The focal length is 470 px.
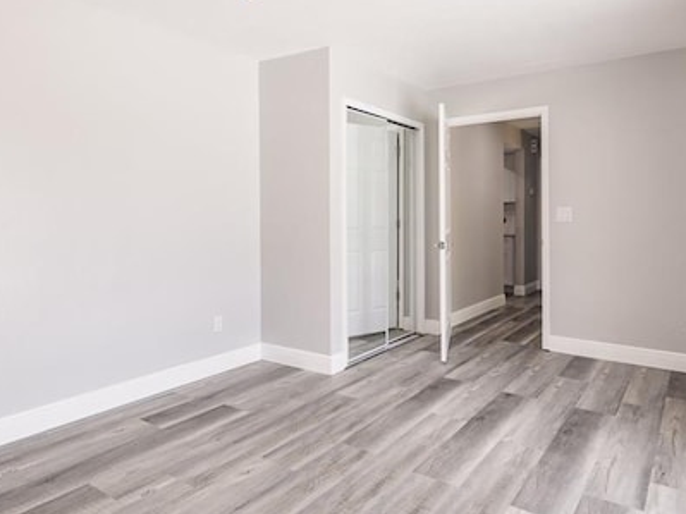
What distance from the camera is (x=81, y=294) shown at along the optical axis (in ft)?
9.83

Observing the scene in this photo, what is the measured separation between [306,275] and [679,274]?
2860 mm

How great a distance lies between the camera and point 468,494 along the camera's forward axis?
2117 millimetres

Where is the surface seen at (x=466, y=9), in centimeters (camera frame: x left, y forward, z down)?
(-76, 275, -152)

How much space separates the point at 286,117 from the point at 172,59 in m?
0.91

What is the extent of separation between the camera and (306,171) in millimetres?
3688

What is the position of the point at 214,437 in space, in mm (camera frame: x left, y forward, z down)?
(698, 2754, 979)

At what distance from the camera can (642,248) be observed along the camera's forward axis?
3.62m

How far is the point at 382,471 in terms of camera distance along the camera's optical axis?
2.32m

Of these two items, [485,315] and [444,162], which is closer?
[444,162]

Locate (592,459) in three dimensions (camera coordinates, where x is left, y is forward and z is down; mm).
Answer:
(-1232, 2344, 988)

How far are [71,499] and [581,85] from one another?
432 cm

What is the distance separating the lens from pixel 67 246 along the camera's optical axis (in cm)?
291

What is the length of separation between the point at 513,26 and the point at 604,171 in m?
1.50

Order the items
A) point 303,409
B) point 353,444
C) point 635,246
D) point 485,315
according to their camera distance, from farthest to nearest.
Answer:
1. point 485,315
2. point 635,246
3. point 303,409
4. point 353,444

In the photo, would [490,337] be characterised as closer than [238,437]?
No

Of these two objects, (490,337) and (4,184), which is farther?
(490,337)

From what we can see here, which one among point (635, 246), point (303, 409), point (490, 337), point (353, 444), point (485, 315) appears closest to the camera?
point (353, 444)

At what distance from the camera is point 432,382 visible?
3.47 meters

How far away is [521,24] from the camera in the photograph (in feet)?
9.73

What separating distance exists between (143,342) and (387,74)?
9.57 feet

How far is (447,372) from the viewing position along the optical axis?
367 cm

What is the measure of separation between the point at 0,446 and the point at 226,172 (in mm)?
2142
